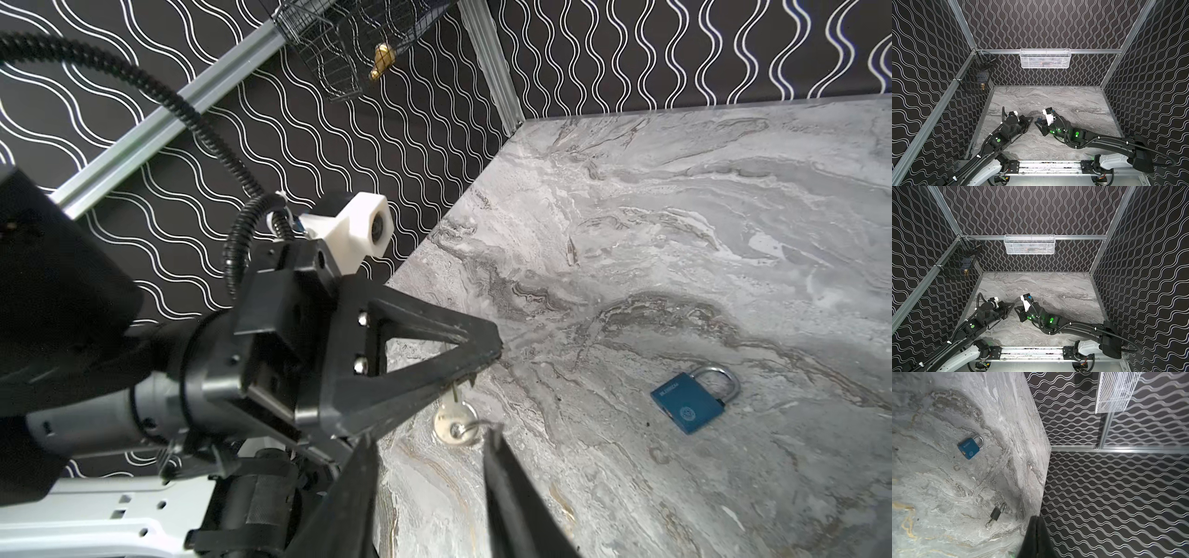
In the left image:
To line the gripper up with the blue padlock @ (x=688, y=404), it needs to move 222 millimetres right.
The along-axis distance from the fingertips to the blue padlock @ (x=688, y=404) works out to 125 millimetres.
